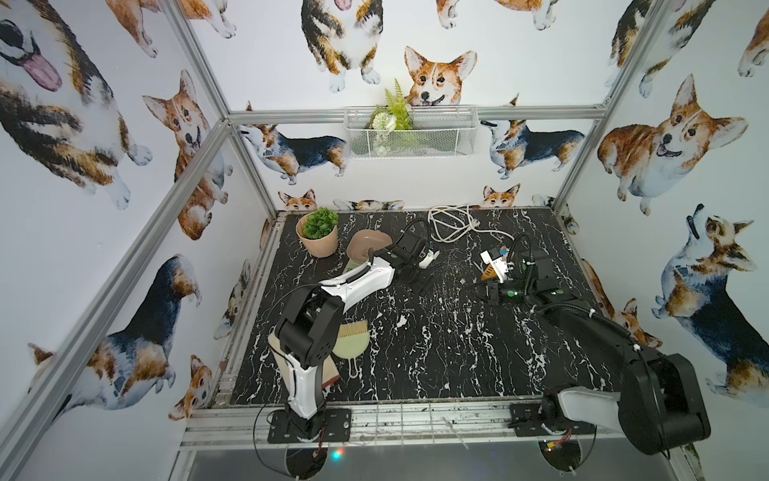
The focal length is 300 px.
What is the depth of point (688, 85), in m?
0.71
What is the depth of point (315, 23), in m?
0.77
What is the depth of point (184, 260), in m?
0.75
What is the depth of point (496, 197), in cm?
124.9
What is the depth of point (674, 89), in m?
0.73
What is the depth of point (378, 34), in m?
0.80
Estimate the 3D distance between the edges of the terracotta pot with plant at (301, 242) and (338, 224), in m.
0.14
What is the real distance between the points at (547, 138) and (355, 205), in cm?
76.7
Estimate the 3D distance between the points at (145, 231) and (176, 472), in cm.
56.7
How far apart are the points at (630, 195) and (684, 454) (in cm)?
67.1
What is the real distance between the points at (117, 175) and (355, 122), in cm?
59.2
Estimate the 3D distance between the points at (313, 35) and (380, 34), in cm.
17.9
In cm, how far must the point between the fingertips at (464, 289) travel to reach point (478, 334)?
18.4
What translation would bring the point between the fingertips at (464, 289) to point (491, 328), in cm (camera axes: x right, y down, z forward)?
10.4, 13.7, 10.4
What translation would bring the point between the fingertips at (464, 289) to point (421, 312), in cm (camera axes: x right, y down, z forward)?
-11.1, 9.7, 13.8
